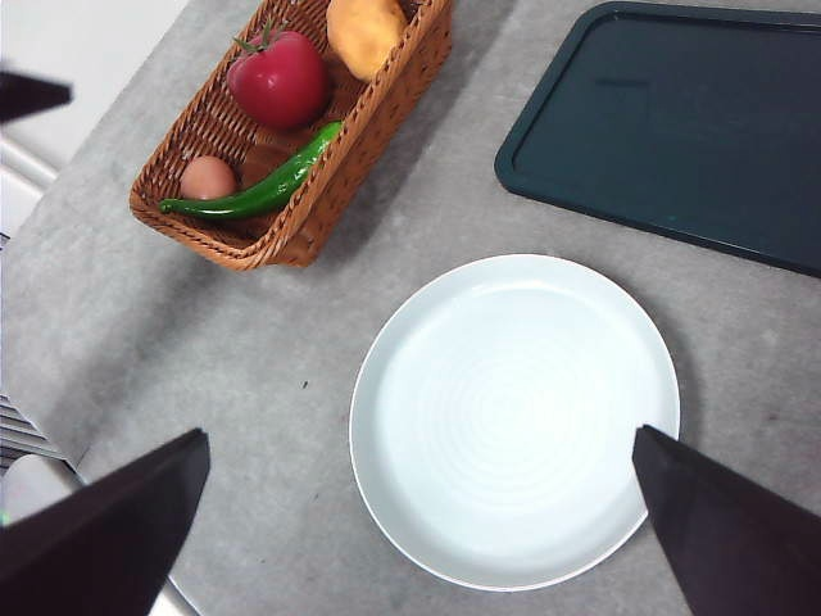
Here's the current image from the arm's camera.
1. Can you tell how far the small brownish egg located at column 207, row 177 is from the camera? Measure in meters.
The range from the camera to the small brownish egg located at column 207, row 177 is 0.477 m.
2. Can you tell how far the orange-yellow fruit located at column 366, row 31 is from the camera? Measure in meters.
The range from the camera to the orange-yellow fruit located at column 366, row 31 is 0.435 m.
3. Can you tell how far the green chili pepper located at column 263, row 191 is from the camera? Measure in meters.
The range from the camera to the green chili pepper located at column 263, row 191 is 0.453 m.
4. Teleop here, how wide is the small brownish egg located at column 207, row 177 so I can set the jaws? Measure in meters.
The width of the small brownish egg located at column 207, row 177 is 0.043 m.
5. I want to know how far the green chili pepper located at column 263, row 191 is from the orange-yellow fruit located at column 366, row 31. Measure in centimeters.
The estimated distance from the orange-yellow fruit located at column 366, row 31 to the green chili pepper located at column 263, row 191 is 14.3 cm.
